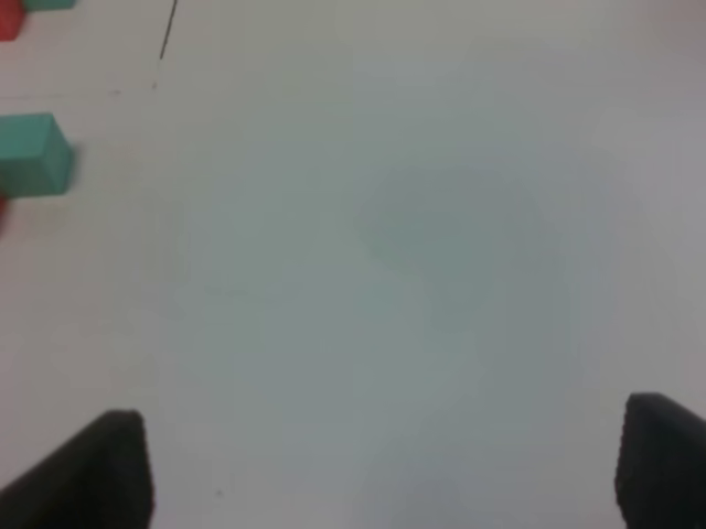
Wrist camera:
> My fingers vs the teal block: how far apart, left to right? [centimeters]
19.9 cm to the left, approximately.
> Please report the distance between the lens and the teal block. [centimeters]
Around 44.0 cm.
